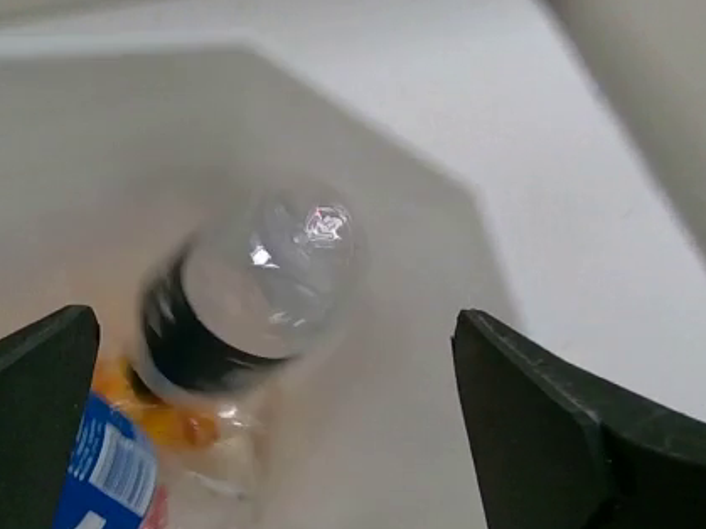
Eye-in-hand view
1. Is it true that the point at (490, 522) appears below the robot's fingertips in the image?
Yes.
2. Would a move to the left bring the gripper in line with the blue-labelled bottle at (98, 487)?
Yes.
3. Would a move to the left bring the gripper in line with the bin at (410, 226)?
No.
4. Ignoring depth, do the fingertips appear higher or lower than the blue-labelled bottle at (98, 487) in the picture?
Higher.
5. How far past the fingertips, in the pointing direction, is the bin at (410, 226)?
265 millimetres.
